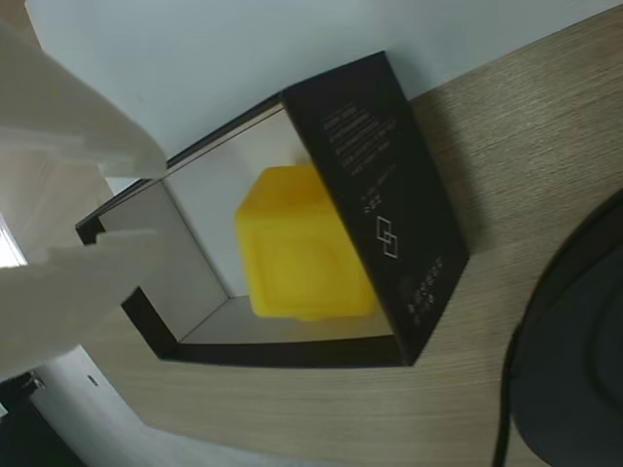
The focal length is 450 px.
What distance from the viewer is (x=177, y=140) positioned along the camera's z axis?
26.9cm

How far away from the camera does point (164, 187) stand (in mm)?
292

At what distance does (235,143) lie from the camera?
249mm

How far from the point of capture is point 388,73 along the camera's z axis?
18.6 centimetres

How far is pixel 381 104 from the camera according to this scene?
174mm

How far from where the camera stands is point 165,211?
0.289 m

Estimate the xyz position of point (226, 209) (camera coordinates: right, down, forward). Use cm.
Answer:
(-4.8, -0.7, 27.7)

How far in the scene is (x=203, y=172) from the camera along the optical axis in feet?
0.892

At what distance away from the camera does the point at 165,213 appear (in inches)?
11.36

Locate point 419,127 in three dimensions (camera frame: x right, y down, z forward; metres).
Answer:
(0.053, -0.043, 0.195)

